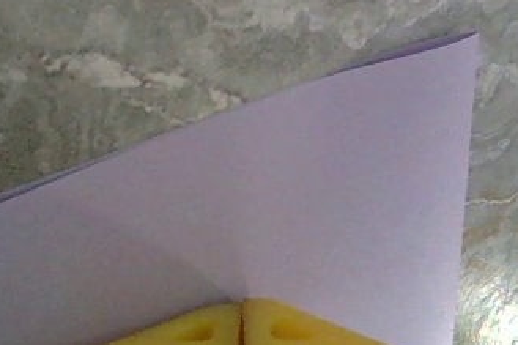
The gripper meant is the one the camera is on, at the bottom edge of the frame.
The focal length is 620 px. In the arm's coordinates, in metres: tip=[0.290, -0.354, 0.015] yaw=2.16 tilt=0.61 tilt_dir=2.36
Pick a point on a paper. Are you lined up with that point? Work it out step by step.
Paper: pixel (317, 196)
Where the gripper would land if lowered vertically: (235, 332)
Error right in the image: about 0.015 m
Error up in the image: about 0.019 m
Image right, in the arm's axes = (cos(yaw), sin(yaw)) = (cos(2.16), sin(2.16)) = (-0.556, 0.831)
Image up, in the arm's axes = (-sin(yaw), cos(yaw)) = (-0.831, -0.556)
Move = error right * image right + error up * image up = 0.015 * (-0.556, 0.831) + 0.019 * (-0.831, -0.556) = (-0.024, 0.002) m
Goal = tip + move = (0.290, -0.354) + (-0.024, 0.002) = (0.266, -0.352) m
Distance to move = sqrt((-0.024)^2 + 0.002^2) = 0.024 m
Lined up (within 0.02 m)? 0.024 >= 0.02, so no
